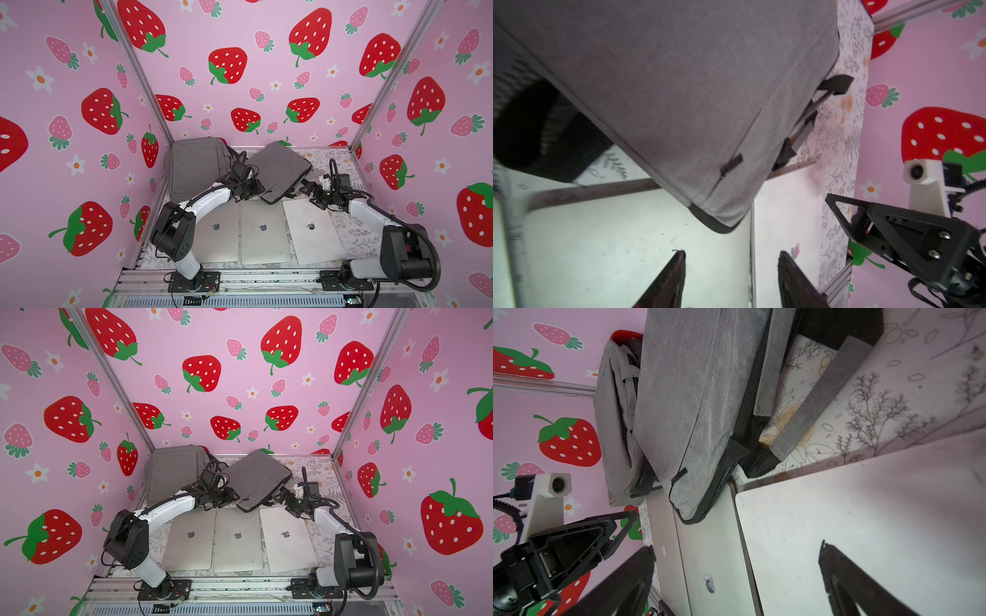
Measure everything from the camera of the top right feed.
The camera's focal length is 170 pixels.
1. If the end effector should aim straight at the laptop bag seen at column 679, row 79, what in-plane move is needed? Use a full sentence.
Centering the claw on the laptop bag seen at column 679, row 79 means moving it 1.7 inches to the left and 3.1 inches up.
2. By how much should the gripper move forward to bring its tips level with the laptop bag seen at column 679, row 79? Use a full sentence.
Counting only the direction the gripper points, the laptop bag seen at column 679, row 79 is ahead of the jaw tips by 3.3 inches.
